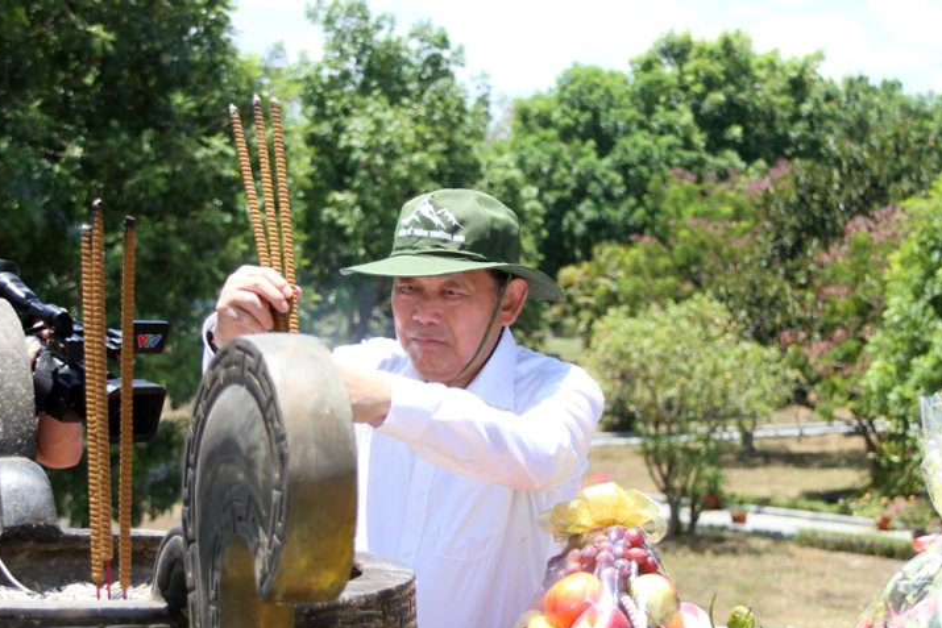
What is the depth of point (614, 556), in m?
2.230
